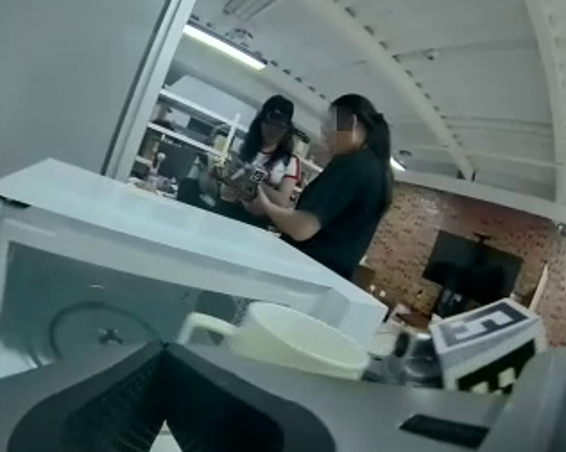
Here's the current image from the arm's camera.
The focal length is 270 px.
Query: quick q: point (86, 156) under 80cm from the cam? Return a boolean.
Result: True
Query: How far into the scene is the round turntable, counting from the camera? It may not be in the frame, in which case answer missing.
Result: 32.0cm.
